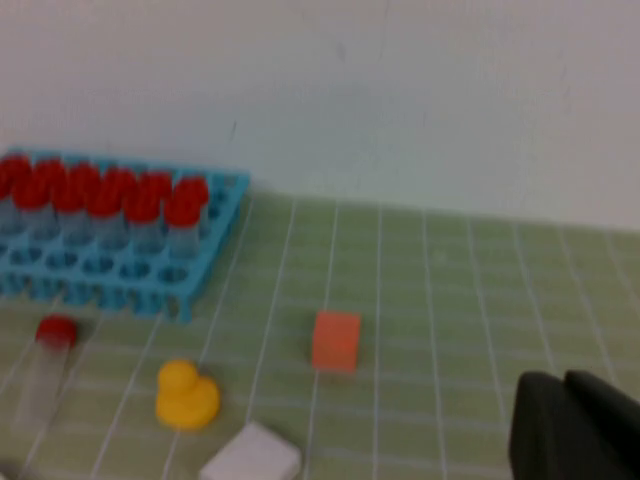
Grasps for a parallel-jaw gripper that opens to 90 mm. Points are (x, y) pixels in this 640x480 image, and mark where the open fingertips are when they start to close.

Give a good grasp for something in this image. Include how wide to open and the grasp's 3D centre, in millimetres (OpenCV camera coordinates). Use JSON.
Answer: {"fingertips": [[141, 436], [231, 369]], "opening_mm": 85, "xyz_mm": [-94, 117, 461]}

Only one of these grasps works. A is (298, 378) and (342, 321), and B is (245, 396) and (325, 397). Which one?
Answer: A

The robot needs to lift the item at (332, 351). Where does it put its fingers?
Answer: [[300, 349], [368, 354]]

